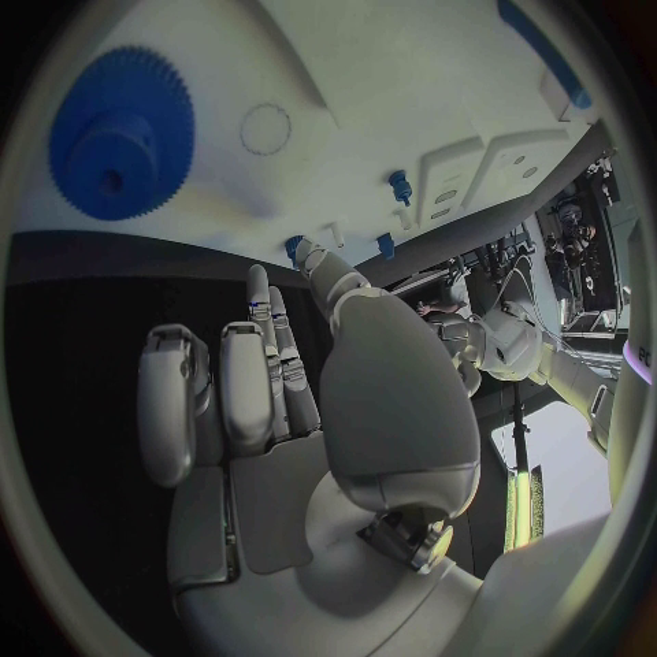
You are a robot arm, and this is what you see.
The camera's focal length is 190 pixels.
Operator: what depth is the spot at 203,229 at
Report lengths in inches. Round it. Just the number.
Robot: 4
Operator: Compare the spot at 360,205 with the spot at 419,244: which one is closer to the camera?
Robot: spot at 360,205
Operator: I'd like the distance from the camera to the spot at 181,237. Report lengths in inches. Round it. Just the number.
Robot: 4
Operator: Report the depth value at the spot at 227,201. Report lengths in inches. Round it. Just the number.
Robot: 4
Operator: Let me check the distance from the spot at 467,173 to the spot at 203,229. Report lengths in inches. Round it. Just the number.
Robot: 8
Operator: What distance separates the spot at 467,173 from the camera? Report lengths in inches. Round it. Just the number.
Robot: 4
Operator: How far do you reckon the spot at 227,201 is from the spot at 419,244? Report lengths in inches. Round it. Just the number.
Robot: 12
